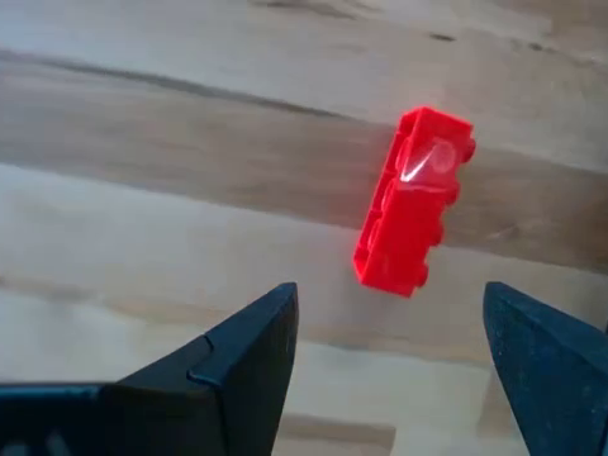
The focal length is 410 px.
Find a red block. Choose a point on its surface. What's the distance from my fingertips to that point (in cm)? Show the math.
Where the fingertips would meet: at (395, 298), depth ≈ 10.9 cm
Red block: at (433, 143), depth ≈ 14.5 cm
Ahead = object depth - fingertip depth = 14.5 - 10.9 = 3.6 cm
Right of the fingertips ≈ 1.7 cm
Down from the fingertips ≈ -4.8 cm
Straight-line distance = sqrt(ahead^2 + right^2 + down^2) = sqrt(3.6^2 + 1.7^2 + (-4.8)^2) = 6.2 cm
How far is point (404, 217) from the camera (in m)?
0.149
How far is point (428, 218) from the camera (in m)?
0.149
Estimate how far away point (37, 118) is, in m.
0.155
